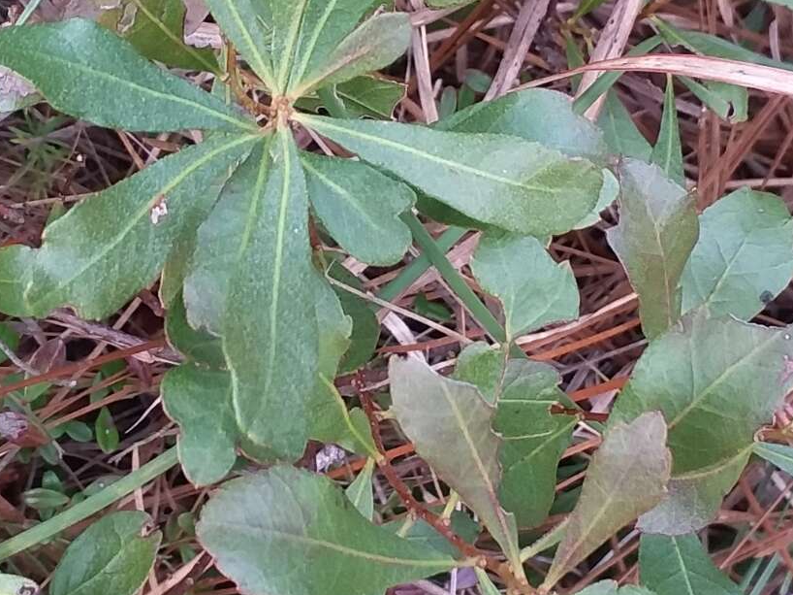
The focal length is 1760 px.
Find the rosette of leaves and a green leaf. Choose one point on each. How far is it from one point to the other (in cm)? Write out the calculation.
Rosette of leaves: pixel (285, 125), depth: about 30.6 cm
Green leaf: pixel (270, 298), depth: about 29.5 cm
Difference in the image plane: about 3.0 cm
Depth difference = 30.6 - 29.5 = 1.1 cm
Straight-line distance = sqrt(difference in the image plane^2 + depth difference^2) = sqrt(3.0^2 + 1.1^2) = 3.2 cm
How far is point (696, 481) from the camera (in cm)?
32.5
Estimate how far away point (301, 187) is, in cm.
30.2
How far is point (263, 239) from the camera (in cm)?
29.9
